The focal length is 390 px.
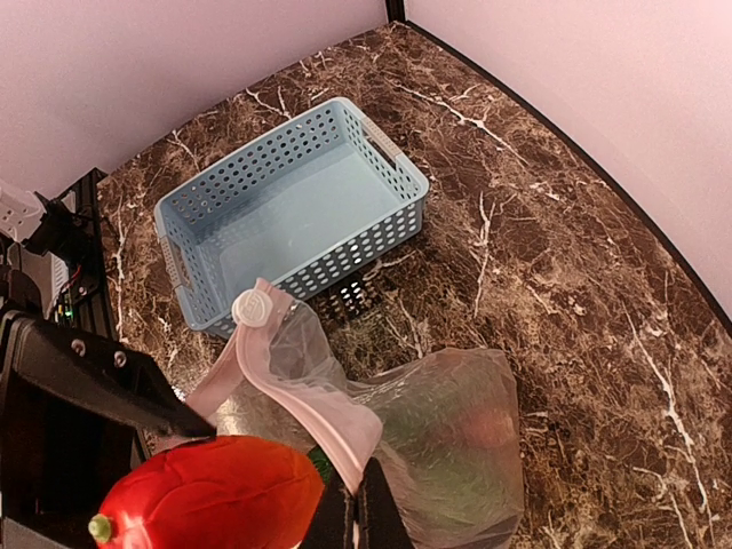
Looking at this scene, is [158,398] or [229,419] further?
[229,419]

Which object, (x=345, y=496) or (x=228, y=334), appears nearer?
(x=345, y=496)

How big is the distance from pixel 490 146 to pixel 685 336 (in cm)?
36.8

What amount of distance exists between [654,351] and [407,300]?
306 mm

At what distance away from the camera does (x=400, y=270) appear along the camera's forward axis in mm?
457

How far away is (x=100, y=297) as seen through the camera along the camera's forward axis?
521 mm

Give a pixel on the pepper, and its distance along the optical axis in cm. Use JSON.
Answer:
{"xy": [213, 498], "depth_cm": 8.9}

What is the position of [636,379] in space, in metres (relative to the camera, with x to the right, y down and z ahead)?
(0.315, 0.116, 0.351)

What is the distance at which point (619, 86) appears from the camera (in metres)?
0.377

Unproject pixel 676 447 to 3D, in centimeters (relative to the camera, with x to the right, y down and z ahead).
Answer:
(35.9, 19.3, 30.6)

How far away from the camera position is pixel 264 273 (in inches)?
19.01

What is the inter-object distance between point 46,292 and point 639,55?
3.145ft

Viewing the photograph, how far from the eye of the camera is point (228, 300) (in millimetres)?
472

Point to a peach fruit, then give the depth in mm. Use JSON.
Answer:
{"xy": [492, 426], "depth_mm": 359}

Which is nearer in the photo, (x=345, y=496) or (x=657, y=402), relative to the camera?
(x=345, y=496)

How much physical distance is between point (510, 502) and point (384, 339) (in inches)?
8.76

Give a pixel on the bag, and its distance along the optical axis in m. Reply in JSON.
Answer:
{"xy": [458, 435], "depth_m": 0.356}

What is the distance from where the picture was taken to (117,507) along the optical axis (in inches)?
3.22

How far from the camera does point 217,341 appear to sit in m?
0.457

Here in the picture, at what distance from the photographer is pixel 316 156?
544mm
